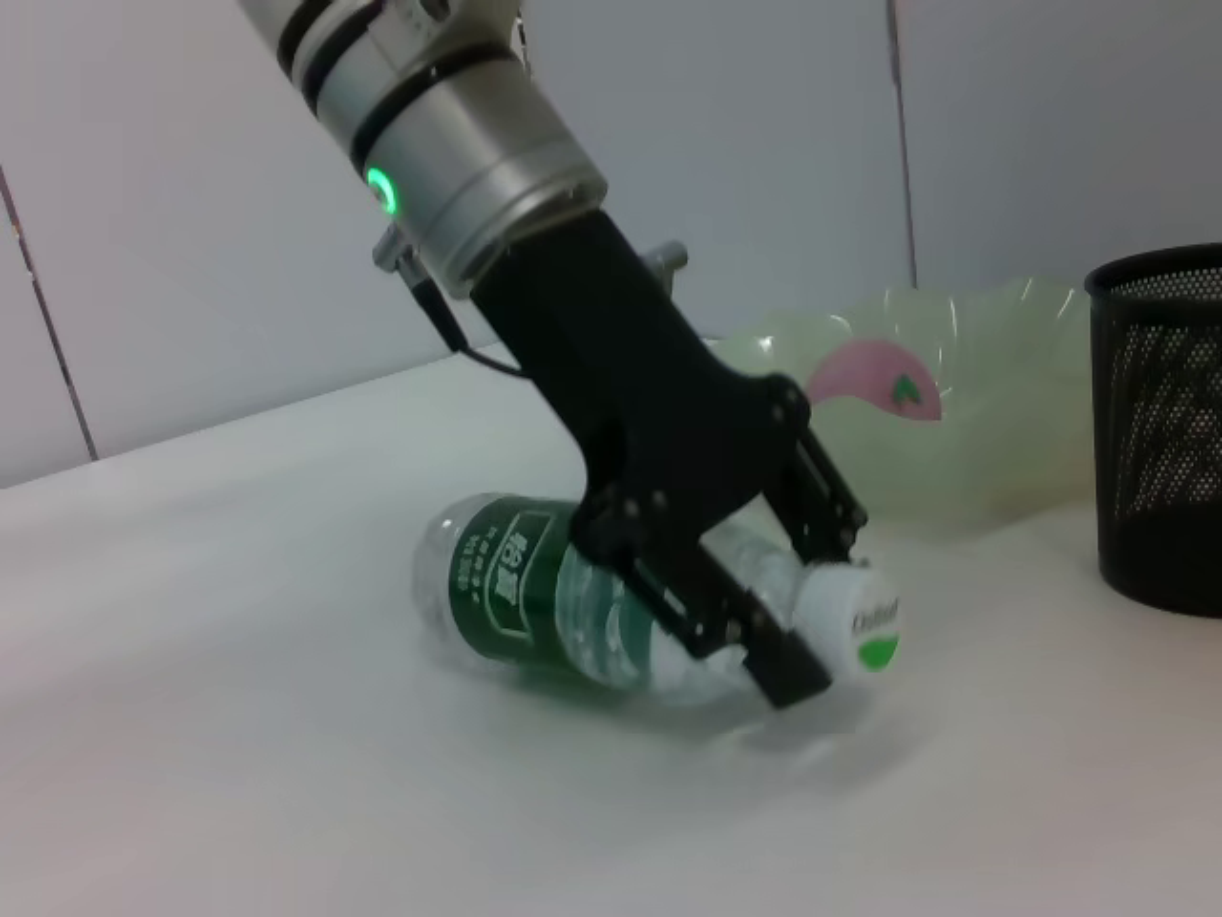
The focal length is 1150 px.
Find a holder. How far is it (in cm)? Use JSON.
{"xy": [1163, 423], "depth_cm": 36.7}
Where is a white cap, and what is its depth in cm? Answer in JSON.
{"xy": [850, 616], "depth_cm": 31.6}
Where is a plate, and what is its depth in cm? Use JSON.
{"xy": [955, 423], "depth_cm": 44.7}
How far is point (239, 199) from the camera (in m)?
0.859
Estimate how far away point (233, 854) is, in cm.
34.1
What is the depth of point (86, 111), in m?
0.794
